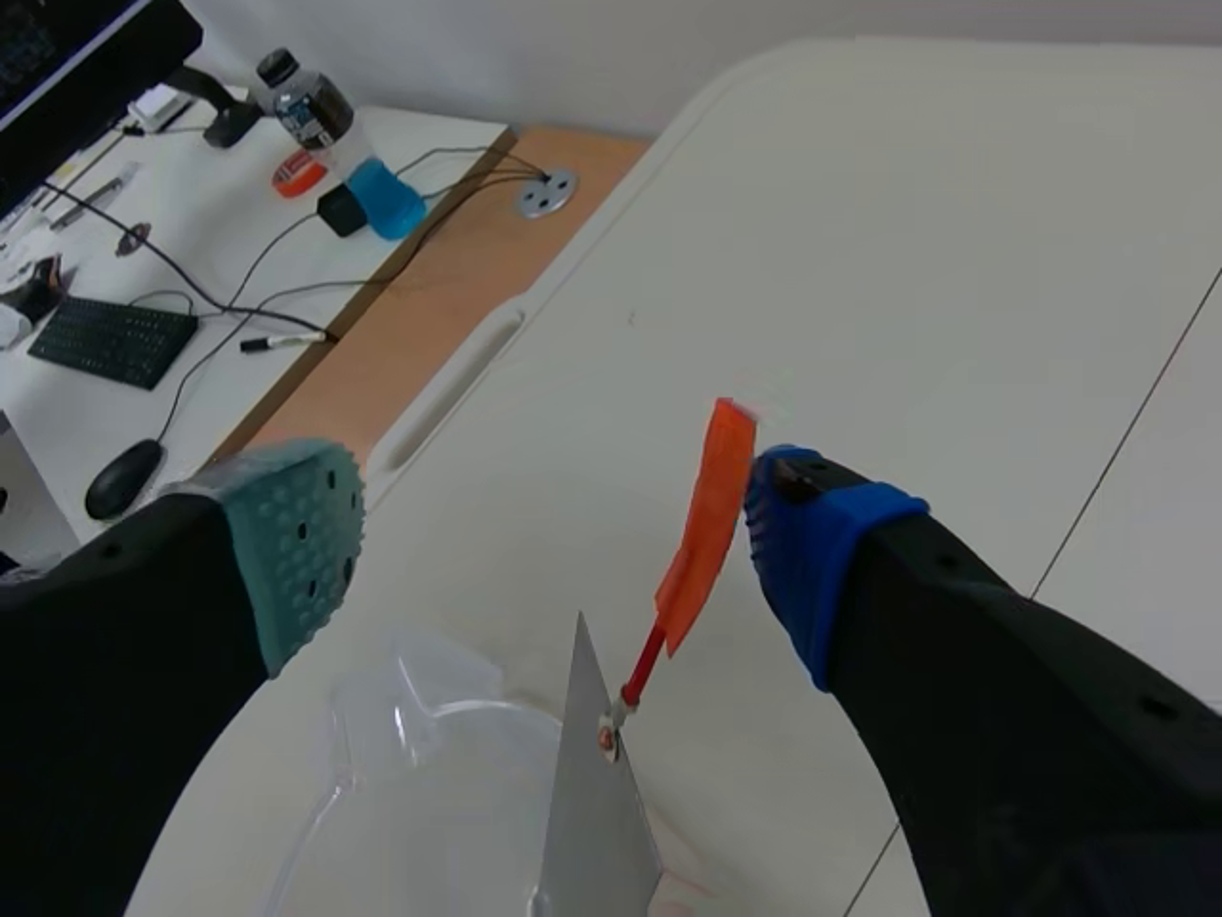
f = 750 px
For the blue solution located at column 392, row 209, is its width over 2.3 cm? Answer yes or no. Yes.
